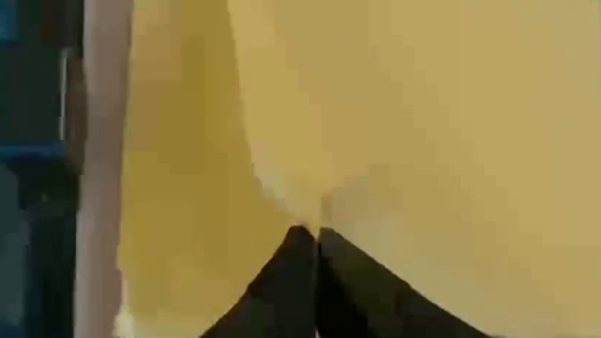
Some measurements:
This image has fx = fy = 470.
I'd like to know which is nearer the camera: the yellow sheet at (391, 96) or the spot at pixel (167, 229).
the spot at pixel (167, 229)
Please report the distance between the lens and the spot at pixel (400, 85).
0.281 m
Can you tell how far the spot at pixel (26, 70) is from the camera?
0.169 m
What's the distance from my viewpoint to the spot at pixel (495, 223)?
0.287 m
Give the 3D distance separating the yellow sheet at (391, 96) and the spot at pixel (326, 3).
0.066 m
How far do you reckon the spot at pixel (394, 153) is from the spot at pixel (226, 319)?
0.218 m
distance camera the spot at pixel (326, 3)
0.275 m
